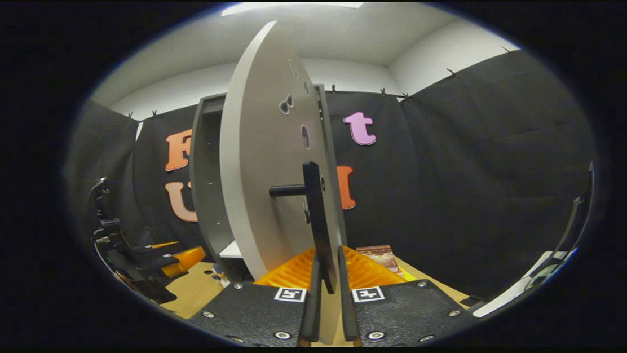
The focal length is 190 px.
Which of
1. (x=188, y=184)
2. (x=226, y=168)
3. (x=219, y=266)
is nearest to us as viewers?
(x=226, y=168)

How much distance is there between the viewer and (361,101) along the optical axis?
112.0cm

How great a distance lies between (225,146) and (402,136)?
118.4 centimetres

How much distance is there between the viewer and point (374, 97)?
111.6 centimetres

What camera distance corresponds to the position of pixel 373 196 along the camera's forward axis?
1.01 meters

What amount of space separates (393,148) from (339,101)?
0.52 metres

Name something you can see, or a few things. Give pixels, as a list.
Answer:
- door [265, 175]

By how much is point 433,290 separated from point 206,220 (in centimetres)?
54.4

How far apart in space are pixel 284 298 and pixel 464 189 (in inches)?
42.26

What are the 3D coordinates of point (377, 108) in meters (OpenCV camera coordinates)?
(0.433, -0.537, 1.097)

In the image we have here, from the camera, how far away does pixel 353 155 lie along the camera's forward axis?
1.05 meters

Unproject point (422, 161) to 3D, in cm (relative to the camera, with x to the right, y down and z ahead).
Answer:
(69.9, -11.3, 99.6)

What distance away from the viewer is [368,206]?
3.274ft

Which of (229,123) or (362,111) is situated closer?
(229,123)

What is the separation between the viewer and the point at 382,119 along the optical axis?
1.08m

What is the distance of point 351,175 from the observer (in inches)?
40.33

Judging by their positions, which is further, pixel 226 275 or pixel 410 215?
pixel 410 215

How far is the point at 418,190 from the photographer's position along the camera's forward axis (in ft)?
3.30
